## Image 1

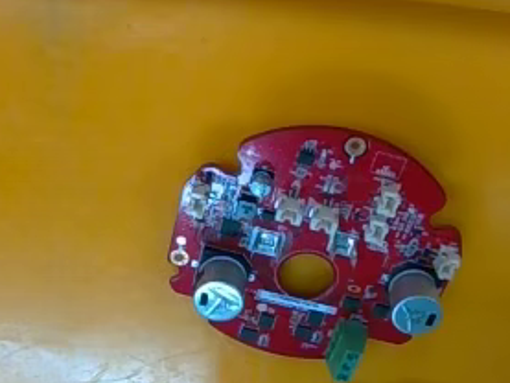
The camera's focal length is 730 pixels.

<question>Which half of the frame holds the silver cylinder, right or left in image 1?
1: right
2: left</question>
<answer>1</answer>
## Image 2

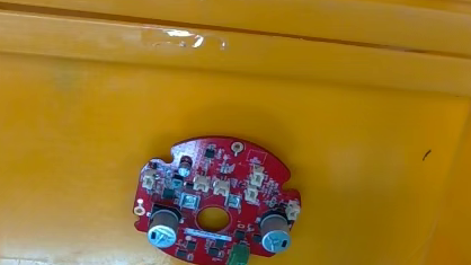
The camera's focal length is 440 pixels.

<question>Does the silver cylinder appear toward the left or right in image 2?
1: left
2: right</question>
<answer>1</answer>
